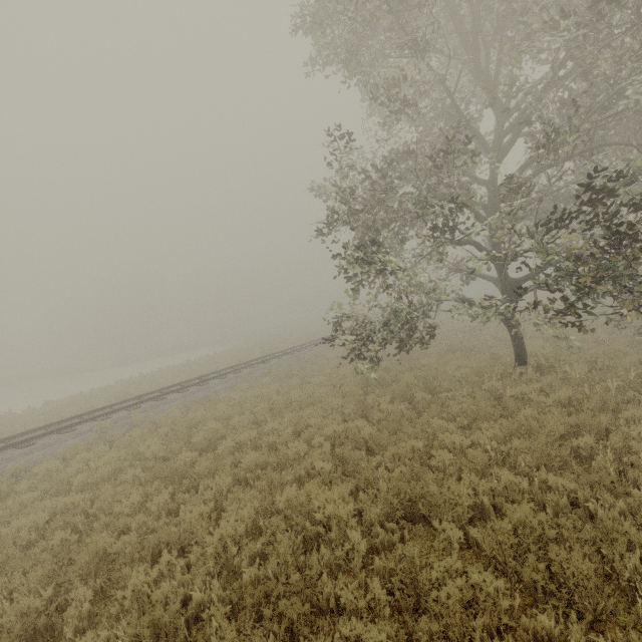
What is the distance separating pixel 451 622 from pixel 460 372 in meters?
9.82

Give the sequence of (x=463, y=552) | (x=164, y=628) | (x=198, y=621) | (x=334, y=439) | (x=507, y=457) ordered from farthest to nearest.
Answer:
(x=334, y=439), (x=507, y=457), (x=463, y=552), (x=198, y=621), (x=164, y=628)

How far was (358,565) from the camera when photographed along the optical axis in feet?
14.3

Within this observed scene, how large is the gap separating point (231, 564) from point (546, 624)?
13.4ft

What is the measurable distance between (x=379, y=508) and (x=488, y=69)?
13142 millimetres

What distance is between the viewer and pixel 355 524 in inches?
193

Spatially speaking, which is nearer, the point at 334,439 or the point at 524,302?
the point at 334,439

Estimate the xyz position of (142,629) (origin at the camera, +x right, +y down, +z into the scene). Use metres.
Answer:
(-2.00, 3.46, 3.60)

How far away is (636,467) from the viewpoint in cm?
545

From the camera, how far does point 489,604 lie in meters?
3.54

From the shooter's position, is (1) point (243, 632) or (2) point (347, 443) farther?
(2) point (347, 443)

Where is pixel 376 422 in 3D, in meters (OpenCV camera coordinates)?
(1.61, 2.95, 9.29)

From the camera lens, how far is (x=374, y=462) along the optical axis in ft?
22.8

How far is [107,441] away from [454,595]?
12.5 m

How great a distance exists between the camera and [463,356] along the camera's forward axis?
51.2 feet

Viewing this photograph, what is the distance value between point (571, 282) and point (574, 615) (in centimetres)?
617

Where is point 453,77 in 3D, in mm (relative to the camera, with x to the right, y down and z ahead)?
(6014, -11006, 14523)

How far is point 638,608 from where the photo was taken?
335cm

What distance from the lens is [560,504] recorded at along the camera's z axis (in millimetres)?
4840

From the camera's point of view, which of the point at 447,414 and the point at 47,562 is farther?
the point at 447,414

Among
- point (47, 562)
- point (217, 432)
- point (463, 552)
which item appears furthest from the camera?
point (217, 432)
